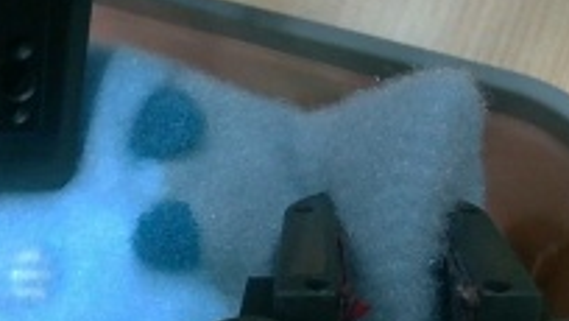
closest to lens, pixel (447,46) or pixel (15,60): pixel (15,60)
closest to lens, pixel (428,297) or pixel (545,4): pixel (428,297)
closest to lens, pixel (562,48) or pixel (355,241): pixel (355,241)
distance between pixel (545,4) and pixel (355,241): 0.17 m
